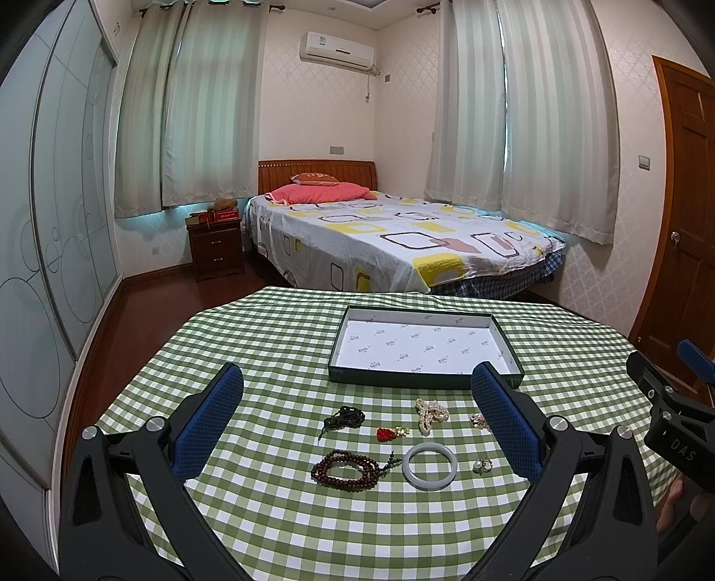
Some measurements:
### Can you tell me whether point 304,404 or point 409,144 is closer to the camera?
Looks like point 304,404.

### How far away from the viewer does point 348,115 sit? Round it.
About 9 ft.

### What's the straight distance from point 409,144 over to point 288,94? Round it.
Straight line: 4 ft.

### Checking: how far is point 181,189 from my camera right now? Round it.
Estimated at 6 ft.

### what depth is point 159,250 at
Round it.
That's 7 ft.

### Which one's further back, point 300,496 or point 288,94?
Looks like point 288,94.

